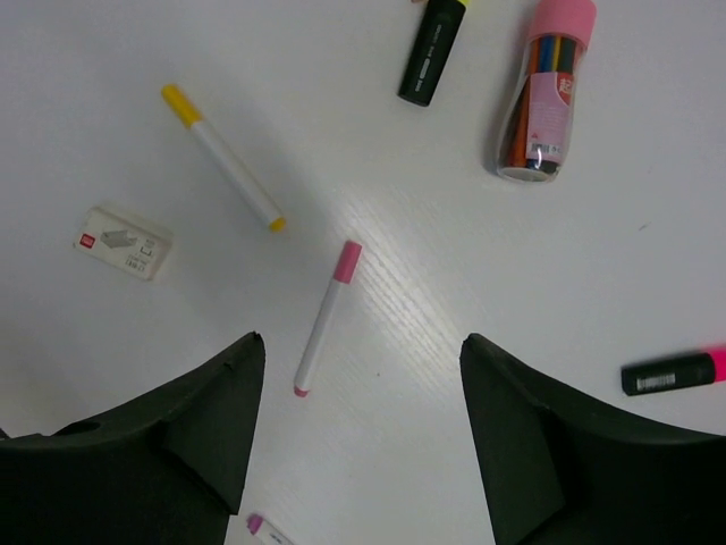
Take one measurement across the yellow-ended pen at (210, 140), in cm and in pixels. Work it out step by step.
Physical size: about 12.4 cm
Opposite edges: (166, 85), (282, 228)
Apparent size = sqrt((282 - 166)^2 + (228 - 85)^2) = 184 px
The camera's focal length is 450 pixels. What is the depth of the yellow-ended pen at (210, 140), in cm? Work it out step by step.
Depth = focal length * physical size / apparent size = 450 * 12.4 / 184 = 30.3 cm
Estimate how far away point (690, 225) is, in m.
0.366
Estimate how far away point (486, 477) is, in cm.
12.1
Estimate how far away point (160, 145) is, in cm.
31.1
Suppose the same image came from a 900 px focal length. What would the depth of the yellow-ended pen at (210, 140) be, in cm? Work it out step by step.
Depth = focal length * physical size / apparent size = 900 * 12.4 / 184 = 60.7 cm
